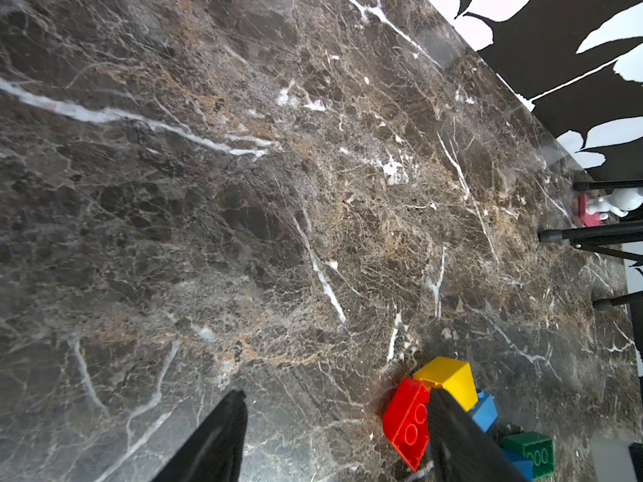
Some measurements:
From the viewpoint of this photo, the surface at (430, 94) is 12.9 inches away.
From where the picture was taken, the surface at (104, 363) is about 5.8 inches away.
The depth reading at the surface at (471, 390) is 9.4 inches.
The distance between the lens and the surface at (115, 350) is 5.9 inches.
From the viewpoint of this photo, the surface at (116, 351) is 5.9 inches away.
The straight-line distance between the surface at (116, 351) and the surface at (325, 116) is 8.2 inches.
